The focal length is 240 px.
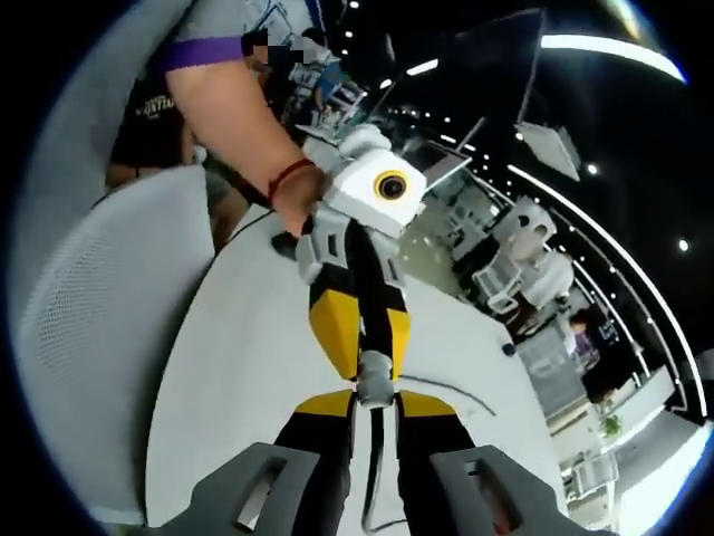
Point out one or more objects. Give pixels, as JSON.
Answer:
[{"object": "thin black cable", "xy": [374, 452]}]

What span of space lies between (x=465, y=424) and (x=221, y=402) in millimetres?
467

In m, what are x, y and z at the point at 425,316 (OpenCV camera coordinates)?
(0.159, 0.104, 0.626)

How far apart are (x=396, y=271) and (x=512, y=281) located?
265.2 centimetres

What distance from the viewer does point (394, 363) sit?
0.438 ft

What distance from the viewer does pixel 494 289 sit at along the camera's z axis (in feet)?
7.893

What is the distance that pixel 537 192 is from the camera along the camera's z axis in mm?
3796

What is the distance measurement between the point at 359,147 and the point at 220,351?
28.0 cm

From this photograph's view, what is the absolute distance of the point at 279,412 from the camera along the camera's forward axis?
0.244 metres

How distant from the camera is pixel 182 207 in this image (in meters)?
0.235

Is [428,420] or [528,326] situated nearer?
[428,420]

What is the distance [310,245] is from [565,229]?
5582 millimetres

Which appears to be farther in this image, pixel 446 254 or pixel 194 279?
pixel 446 254

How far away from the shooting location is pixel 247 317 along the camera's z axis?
31.2 cm

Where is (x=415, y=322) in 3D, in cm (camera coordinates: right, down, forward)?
(12.1, 10.9, 57.6)

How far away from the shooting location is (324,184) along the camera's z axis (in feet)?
0.634

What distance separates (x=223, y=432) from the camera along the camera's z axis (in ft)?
0.601

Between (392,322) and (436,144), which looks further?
(436,144)
